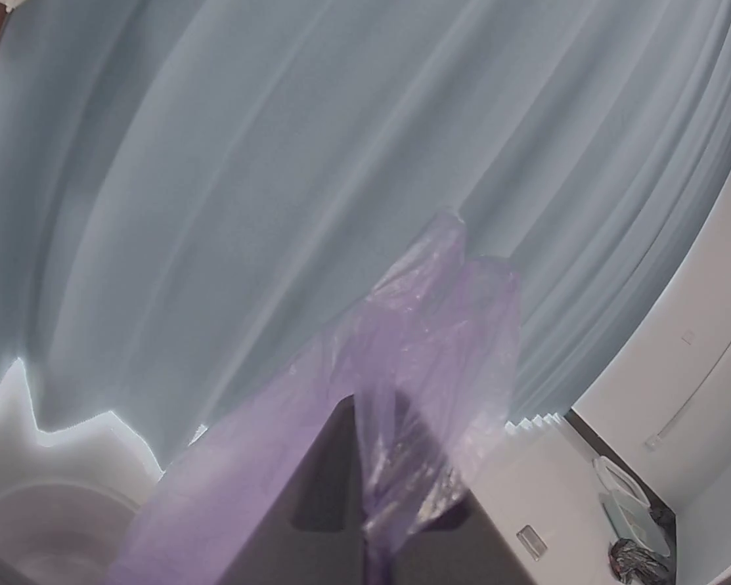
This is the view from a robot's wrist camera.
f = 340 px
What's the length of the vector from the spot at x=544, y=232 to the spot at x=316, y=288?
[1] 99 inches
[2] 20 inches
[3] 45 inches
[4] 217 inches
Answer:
2
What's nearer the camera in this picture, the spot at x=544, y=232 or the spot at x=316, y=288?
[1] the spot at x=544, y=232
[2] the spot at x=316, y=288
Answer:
2
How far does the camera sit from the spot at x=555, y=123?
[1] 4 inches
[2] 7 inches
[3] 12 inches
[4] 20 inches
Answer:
4
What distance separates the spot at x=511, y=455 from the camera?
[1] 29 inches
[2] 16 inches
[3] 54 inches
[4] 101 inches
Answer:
3
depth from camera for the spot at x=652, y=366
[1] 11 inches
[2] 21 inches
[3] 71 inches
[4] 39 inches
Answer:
3
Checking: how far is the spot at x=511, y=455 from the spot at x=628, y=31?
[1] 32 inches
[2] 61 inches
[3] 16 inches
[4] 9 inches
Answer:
2
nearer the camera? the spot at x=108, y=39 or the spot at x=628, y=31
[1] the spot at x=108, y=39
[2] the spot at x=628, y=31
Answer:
1
